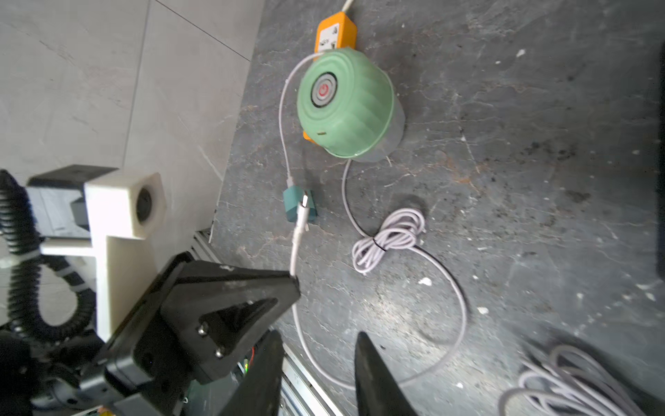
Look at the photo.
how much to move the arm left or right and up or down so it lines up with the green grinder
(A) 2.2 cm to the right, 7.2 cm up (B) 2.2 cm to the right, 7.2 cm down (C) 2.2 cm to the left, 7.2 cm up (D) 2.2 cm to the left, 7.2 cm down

(A)

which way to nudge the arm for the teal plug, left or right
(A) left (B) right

(A)

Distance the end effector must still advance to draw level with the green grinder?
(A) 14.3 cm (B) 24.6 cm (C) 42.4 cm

(A)

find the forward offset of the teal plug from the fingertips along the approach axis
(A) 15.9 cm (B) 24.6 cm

(B)

